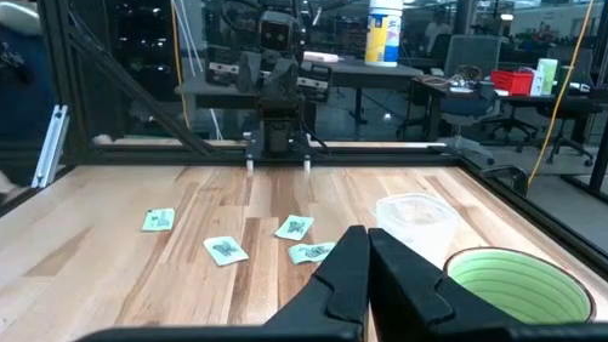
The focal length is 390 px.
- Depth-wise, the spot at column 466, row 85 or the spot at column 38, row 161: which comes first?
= spot at column 38, row 161
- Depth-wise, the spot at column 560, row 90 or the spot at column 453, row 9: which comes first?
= spot at column 560, row 90
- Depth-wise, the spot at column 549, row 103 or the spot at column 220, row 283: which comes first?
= spot at column 220, row 283
